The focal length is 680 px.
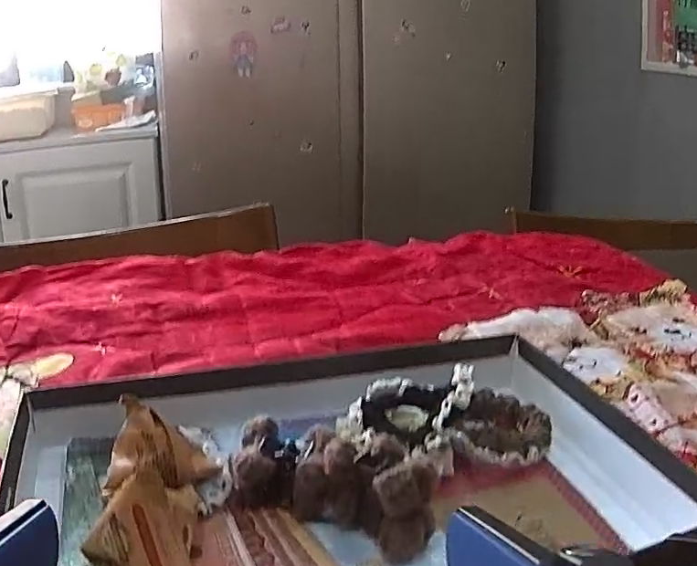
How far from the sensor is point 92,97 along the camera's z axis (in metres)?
1.845

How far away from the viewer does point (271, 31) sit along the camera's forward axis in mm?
1431

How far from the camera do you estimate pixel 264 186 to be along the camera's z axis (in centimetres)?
152.9

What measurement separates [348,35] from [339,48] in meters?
0.039

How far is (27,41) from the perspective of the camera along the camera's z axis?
197.0 centimetres

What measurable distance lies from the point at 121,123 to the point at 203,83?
1.740 feet

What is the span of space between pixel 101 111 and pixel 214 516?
5.824ft

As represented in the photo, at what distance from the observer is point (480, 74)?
1599 mm

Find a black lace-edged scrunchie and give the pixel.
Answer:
[406,405]

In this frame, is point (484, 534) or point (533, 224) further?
point (533, 224)

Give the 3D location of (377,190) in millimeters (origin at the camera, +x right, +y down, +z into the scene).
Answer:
(71, -219, 1603)

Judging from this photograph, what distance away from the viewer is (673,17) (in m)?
1.232

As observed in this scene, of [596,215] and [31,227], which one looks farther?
[31,227]

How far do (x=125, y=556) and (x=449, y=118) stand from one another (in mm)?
1484

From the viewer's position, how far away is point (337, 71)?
1499mm

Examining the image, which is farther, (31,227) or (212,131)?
(31,227)

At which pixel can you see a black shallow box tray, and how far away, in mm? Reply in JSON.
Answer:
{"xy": [623, 424], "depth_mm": 349}

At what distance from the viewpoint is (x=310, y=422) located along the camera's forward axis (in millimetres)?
395

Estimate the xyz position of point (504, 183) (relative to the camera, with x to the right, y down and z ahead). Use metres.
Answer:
(0.400, -0.255, 1.697)
